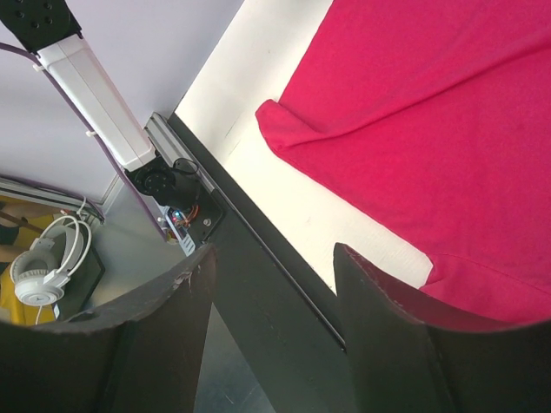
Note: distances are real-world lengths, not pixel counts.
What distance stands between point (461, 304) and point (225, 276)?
1.122ft

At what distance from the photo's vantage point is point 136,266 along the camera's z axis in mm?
719

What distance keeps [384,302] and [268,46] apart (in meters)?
0.645

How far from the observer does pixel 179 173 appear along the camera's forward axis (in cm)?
62.5

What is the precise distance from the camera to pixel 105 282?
2.555 ft

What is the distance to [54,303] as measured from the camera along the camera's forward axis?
84.9 cm

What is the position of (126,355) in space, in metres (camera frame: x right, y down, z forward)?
(-0.027, 0.027, 0.061)

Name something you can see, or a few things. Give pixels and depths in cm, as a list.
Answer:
- shirt [433, 102]: 41.4 cm

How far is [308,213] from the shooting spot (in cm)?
48.7

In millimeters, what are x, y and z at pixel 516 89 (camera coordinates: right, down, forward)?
(259, -126, 361)

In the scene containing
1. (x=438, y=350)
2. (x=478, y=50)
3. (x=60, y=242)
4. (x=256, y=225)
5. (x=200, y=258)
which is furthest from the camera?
(x=60, y=242)

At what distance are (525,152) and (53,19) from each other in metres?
0.513

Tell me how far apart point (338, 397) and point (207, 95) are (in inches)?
23.91

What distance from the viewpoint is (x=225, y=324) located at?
52.3 centimetres

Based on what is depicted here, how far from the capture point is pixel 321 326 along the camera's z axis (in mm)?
428

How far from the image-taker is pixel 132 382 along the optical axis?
0.064 meters

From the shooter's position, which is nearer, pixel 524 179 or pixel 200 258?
pixel 200 258

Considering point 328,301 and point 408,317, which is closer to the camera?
point 408,317
